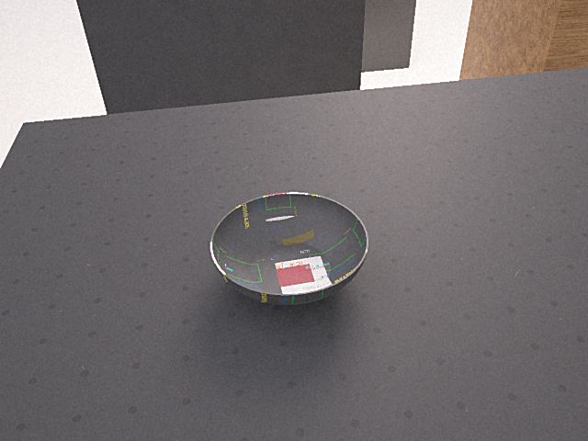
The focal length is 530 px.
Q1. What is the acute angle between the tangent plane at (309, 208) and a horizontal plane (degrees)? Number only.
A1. 61

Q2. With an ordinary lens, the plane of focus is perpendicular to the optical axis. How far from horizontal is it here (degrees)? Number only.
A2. 52

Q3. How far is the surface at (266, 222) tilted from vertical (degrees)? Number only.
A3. 46

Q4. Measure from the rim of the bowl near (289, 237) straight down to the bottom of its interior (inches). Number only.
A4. 1.3

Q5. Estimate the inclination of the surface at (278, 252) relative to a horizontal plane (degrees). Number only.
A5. 0

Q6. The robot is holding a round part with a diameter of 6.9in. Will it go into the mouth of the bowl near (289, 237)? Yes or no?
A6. no

